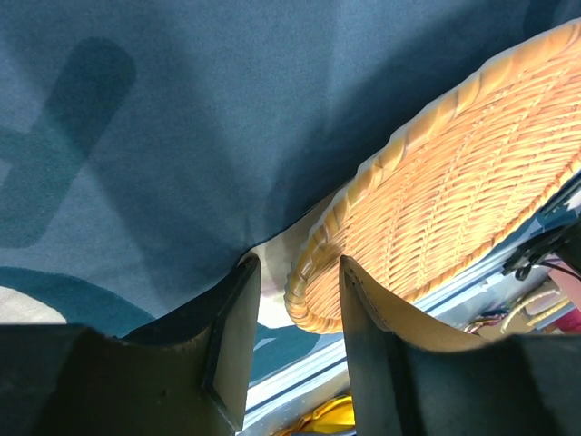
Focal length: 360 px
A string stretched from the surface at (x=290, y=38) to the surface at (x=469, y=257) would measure 20.1 centimetres.
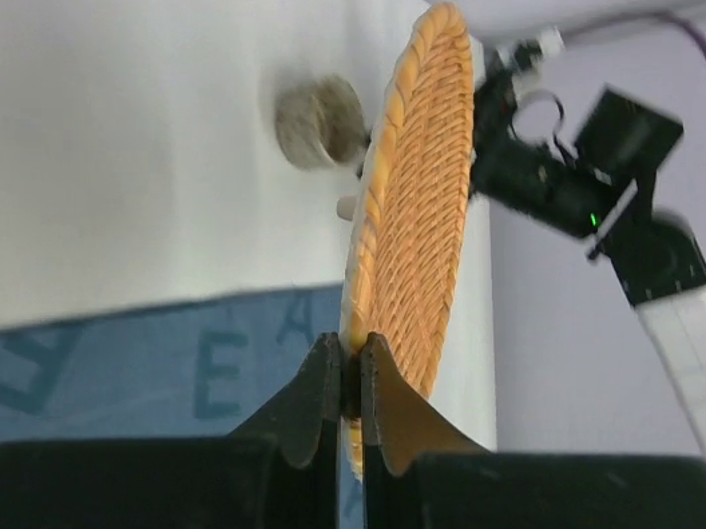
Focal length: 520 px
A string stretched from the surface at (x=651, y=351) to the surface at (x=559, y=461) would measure 85.7 centimetres.
